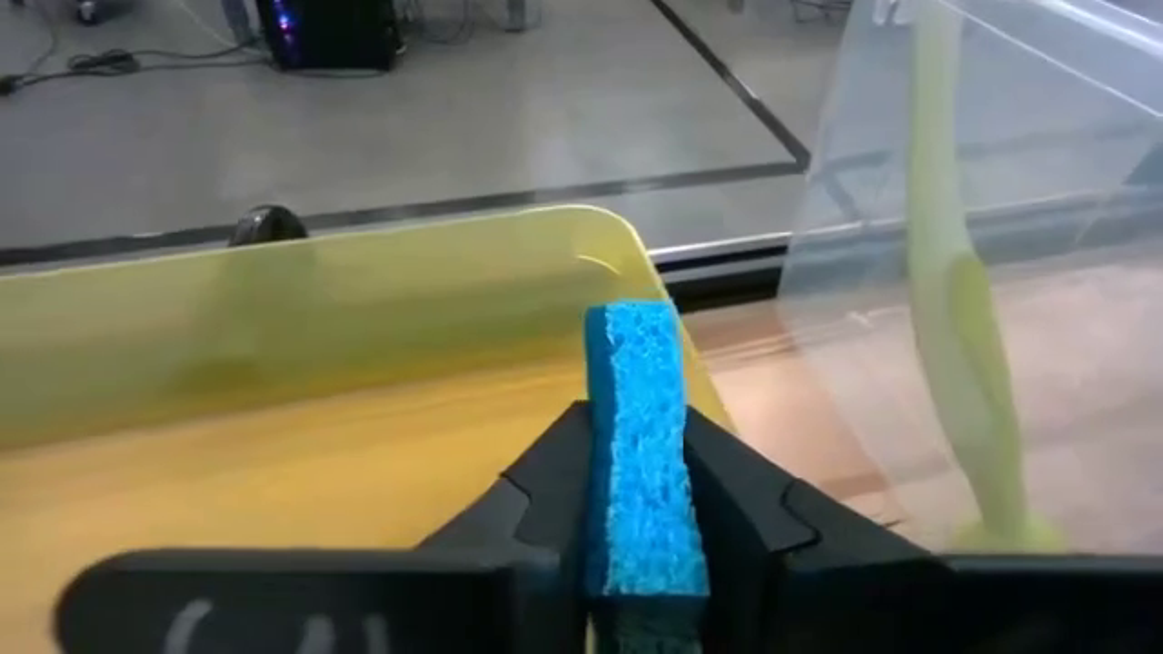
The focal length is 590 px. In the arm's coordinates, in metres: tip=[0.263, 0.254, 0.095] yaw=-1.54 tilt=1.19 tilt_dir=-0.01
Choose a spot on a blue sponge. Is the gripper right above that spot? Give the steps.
Blue sponge: at (644, 453)
Where the gripper would land: (639, 434)
Gap right in the picture ≈ -0.004 m
Gap up in the picture ≈ -0.018 m
Picture right, in the arm's axes = (cos(yaw), sin(yaw)) = (cos(-1.54), sin(-1.54)) = (0.031, -1.000)
Picture up, in the arm's axes = (-sin(yaw), cos(yaw)) = (1.000, 0.031)
Move = gap right · picture right + gap up · picture up = -0.004 · (0.031, -1.000) + (-0.018) · (1.000, 0.031) = (-0.018, 0.003) m
Target = tip + move = (0.263, 0.254) + (-0.018, 0.003) = (0.245, 0.257) m
Length of the move = √((-0.018)² + 0.003²) = 0.018 m
Lined up (within 0.02 m)? 0.018 < 0.02, so yes
